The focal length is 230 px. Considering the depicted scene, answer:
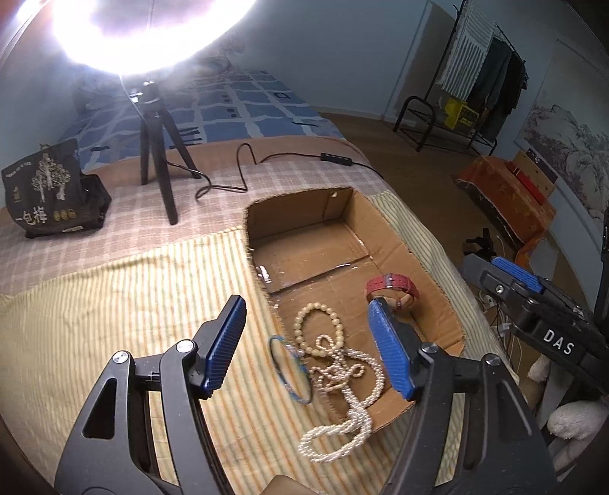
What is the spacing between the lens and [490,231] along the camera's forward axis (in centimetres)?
113.3

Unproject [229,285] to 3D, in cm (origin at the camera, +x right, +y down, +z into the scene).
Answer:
(-8.8, 5.1, 25.8)

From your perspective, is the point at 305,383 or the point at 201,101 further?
the point at 201,101

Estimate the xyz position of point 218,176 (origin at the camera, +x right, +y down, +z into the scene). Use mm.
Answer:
(-152, -113, 382)

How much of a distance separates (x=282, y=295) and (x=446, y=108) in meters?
2.138

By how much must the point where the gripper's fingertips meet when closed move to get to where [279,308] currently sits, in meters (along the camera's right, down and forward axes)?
(-0.028, 0.040, 0.119)

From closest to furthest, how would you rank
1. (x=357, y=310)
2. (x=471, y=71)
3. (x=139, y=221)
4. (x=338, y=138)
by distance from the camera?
(x=357, y=310), (x=139, y=221), (x=338, y=138), (x=471, y=71)

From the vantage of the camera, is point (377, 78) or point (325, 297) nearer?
point (325, 297)

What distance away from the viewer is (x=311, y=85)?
4.686 feet

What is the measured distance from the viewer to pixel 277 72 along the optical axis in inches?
49.52

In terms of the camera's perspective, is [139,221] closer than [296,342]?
No

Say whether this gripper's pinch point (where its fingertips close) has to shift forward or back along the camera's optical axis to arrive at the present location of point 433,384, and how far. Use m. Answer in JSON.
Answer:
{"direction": "back", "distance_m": 0.074}

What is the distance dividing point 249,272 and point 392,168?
1242mm

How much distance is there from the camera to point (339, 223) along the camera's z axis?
1.146ft

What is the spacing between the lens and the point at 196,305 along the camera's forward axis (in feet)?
0.763

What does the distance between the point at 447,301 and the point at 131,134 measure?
0.758 meters

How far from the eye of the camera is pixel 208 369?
6.8 centimetres

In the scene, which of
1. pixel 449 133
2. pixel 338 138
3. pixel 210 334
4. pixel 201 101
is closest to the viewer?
pixel 210 334

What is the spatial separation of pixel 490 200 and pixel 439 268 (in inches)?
52.20

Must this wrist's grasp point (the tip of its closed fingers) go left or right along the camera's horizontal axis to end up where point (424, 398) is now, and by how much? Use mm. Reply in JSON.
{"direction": "right", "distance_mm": 36}

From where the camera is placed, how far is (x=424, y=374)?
2.59 inches

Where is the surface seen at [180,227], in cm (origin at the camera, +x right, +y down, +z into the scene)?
(-17.6, -1.8, 29.8)

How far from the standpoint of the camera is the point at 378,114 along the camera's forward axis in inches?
71.49

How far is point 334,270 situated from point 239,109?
62.3 centimetres

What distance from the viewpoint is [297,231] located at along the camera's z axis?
323mm

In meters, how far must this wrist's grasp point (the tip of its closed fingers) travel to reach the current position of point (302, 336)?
0.120

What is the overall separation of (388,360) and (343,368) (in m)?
0.149
